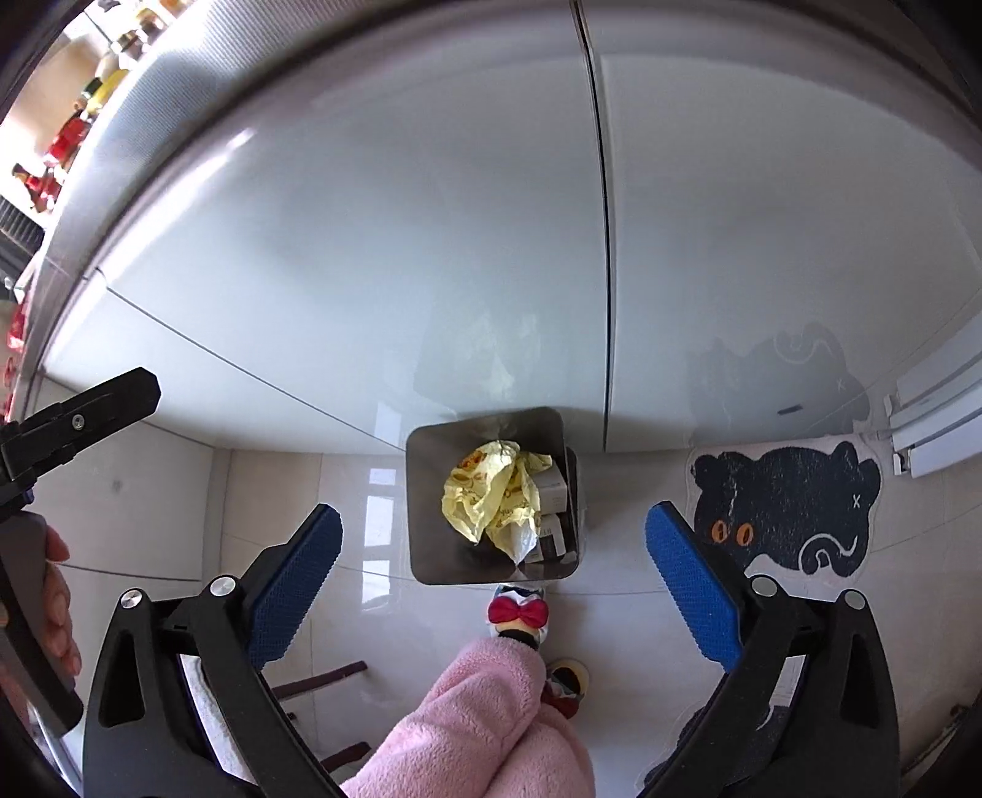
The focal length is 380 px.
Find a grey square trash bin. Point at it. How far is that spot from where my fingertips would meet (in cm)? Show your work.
Where the fingertips would meet: at (492, 507), depth ≈ 12.9 cm
Grey square trash bin: at (441, 555), depth ≈ 44.4 cm
Ahead = object depth − fingertip depth = 44.4 − 12.9 = 31.5 cm
Right of the fingertips ≈ -6.1 cm
Down from the fingertips ≈ 15.4 cm
Straight-line distance = √(ahead² + right² + down²) = √(31.5² + (-6.1)² + 15.4²) = 35.6 cm
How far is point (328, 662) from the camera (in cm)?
76.1
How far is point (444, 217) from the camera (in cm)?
16.8
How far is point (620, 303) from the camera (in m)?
0.232
